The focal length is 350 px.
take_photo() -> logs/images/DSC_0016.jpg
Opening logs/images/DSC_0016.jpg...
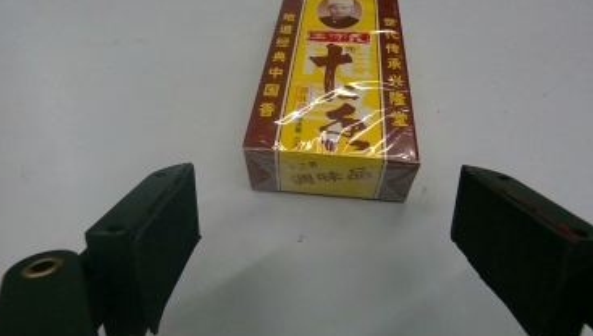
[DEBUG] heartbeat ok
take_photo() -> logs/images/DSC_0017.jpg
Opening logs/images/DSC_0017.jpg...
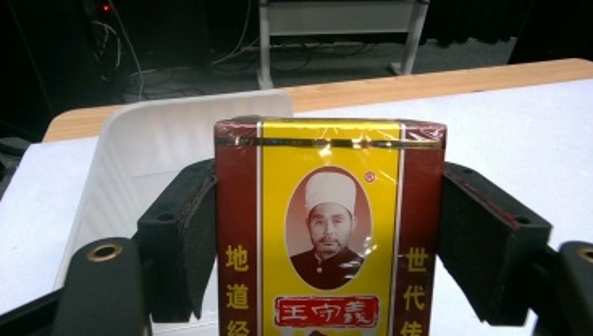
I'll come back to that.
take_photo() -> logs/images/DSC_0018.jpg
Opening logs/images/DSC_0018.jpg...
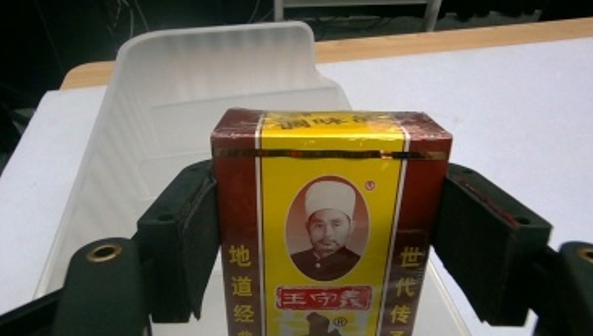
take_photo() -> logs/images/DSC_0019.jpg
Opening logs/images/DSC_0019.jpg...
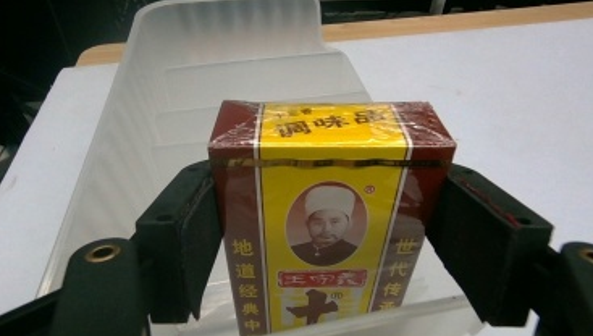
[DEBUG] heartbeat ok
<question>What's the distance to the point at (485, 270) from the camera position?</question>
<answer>That's 2.8 in.</answer>
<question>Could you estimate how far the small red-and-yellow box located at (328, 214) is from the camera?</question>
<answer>Looks like 3.4 in.</answer>
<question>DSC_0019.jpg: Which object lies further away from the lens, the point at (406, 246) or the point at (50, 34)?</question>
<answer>It's the point at (50, 34).</answer>
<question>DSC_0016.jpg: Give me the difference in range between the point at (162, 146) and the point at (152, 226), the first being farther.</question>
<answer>Roughly 3.2 in farther from the camera.</answer>
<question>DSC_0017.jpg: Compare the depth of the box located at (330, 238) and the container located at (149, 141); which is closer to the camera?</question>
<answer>The nearer one is the box.</answer>
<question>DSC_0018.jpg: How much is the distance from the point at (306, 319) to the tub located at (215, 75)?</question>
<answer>Estimated: 7.9 in.</answer>
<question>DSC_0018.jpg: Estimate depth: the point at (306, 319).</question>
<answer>Close to 3.6 in.</answer>
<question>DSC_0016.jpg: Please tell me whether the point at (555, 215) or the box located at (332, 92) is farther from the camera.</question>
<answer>The box located at (332, 92) is the more distant one.</answer>
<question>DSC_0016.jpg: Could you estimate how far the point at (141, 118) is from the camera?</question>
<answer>The point at (141, 118) sits about 6.3 in away.</answer>
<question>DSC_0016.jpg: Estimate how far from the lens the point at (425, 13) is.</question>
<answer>It's about 8.4 in away.</answer>
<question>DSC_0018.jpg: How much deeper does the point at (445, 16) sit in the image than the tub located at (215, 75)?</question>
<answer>69.9 in.</answer>
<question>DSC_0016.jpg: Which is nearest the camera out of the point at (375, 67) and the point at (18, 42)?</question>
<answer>The closer one is the point at (375, 67).</answer>
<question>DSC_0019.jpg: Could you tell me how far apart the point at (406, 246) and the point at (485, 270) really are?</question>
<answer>Looks like 1.0 in.</answer>
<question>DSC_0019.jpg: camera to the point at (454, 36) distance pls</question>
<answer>Roughly 16.0 in from the viewpoint.</answer>
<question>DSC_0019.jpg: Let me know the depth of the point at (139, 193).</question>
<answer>It's roughly 6.7 in from the lens.</answer>
